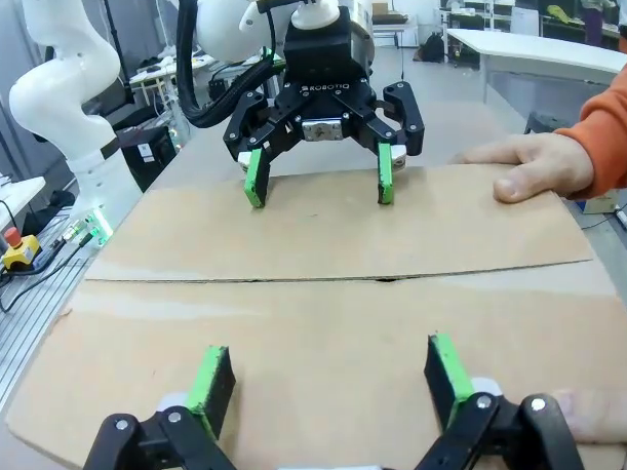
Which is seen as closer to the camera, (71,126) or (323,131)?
(323,131)

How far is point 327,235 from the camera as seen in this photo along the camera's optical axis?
0.24 meters

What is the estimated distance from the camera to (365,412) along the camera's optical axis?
14.2cm

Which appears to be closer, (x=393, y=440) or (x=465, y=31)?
(x=393, y=440)

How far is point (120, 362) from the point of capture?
0.584ft

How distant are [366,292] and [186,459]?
13.2 cm

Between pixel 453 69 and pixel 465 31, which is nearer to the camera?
pixel 465 31

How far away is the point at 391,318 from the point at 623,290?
164.5 centimetres

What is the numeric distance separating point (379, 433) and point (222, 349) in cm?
7.1

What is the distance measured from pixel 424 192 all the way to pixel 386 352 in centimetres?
13.6

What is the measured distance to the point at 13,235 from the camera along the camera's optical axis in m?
0.65

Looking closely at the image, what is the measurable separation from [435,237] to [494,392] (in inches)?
5.26

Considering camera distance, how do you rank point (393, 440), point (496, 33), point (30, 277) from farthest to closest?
point (496, 33) > point (30, 277) > point (393, 440)

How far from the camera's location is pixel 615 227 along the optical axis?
4.879 ft

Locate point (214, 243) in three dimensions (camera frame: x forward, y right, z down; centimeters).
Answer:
(24.7, -6.7, 0.6)

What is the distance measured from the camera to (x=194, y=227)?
0.876ft

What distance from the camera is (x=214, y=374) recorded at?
0.384ft

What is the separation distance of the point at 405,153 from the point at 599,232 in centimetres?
184.8

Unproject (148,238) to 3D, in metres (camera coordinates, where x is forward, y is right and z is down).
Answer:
(0.265, -0.126, 0.002)

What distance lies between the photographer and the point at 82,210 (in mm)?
662

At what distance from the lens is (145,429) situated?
9.5 cm

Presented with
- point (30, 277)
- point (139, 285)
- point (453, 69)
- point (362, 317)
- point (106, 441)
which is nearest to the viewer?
point (106, 441)

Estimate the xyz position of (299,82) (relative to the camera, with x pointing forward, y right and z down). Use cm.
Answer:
(28.4, -1.2, -12.3)
